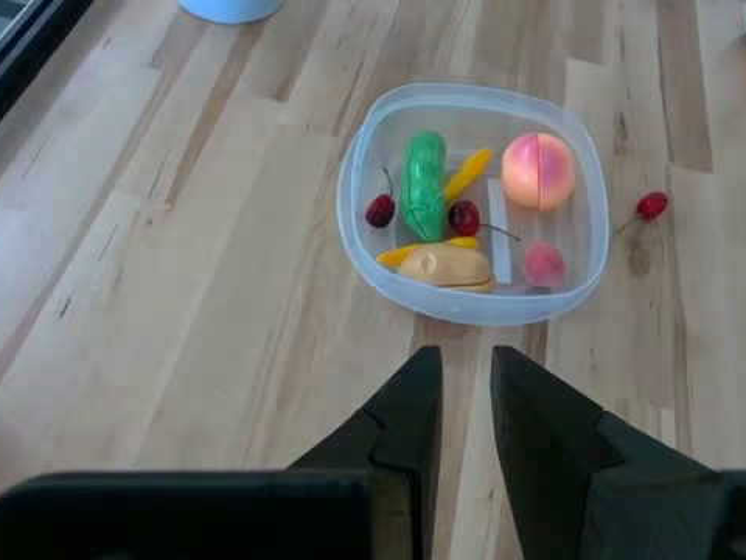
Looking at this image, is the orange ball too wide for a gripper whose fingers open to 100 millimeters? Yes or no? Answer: no
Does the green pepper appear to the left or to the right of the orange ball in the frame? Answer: left
